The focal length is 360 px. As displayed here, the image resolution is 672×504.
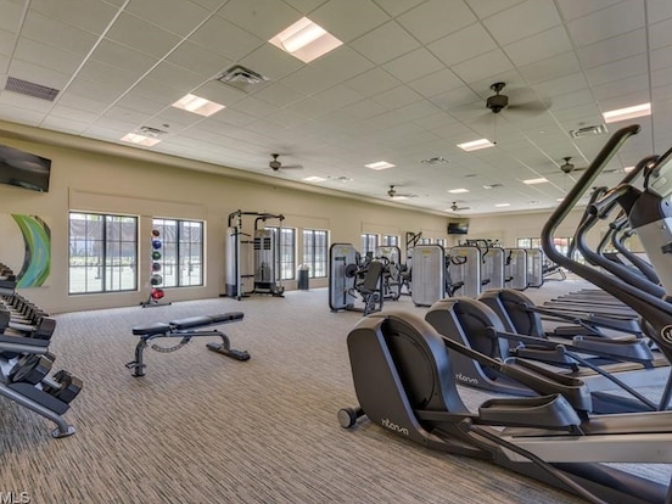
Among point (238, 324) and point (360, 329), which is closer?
point (360, 329)

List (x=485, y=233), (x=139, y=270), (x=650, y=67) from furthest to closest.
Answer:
(x=485, y=233) → (x=139, y=270) → (x=650, y=67)

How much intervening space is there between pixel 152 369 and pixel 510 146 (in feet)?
24.1

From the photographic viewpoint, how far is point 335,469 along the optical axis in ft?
6.32

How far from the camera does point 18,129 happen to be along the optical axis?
6.19 metres

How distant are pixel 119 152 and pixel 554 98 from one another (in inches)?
314

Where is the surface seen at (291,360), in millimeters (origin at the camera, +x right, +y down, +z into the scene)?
(-487, 1190, 3902)

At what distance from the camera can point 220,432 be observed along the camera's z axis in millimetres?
2335

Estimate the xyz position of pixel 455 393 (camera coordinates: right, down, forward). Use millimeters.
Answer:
(708, 838, 2115)

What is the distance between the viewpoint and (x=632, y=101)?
205 inches

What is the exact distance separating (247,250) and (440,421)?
8755 millimetres

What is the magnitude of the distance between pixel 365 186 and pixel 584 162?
590 centimetres

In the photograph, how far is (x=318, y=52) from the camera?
4.04 m

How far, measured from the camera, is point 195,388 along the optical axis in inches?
121

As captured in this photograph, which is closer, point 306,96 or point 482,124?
point 306,96

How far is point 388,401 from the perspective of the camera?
7.26 feet

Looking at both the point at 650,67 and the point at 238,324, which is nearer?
the point at 650,67

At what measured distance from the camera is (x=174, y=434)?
231cm

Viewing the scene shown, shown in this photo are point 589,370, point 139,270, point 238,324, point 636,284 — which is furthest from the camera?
point 139,270

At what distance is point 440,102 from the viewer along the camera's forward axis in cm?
531

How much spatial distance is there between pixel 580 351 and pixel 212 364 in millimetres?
3418

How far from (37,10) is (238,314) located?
3481mm

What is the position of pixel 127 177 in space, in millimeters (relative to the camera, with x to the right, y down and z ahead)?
(-4631, -1659, 7911)
